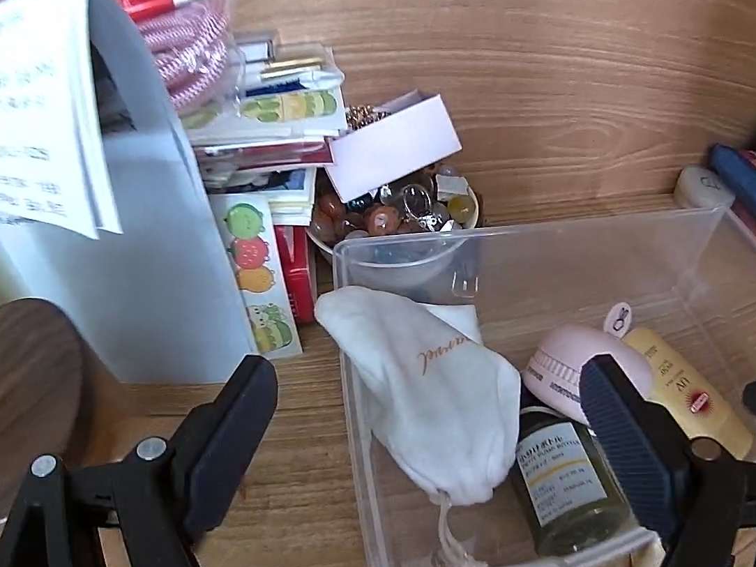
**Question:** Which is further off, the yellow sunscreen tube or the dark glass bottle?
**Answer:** yellow sunscreen tube

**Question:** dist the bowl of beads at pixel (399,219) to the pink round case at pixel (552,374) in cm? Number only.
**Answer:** 11.7

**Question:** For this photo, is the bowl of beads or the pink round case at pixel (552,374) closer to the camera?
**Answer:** pink round case

